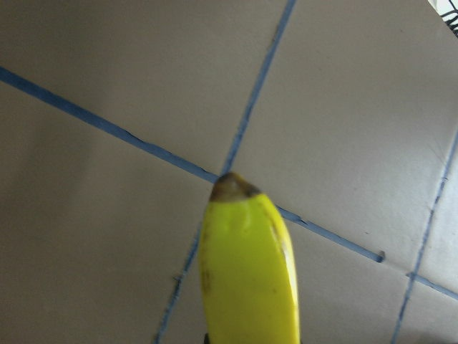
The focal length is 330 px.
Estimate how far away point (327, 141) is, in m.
0.408
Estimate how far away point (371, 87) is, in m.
0.434
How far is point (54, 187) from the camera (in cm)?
28.6
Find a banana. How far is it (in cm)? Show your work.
Location: (248, 283)
Edges: (199, 263), (292, 255)
Size in pixels = √((292 − 199)² + (263 − 255)²) = 93 px
True size ≈ 3.8 cm
Distance from the camera = focal length × true size ÷ size in pixels = 330 × 3.8 ÷ 93 = 13.5 cm
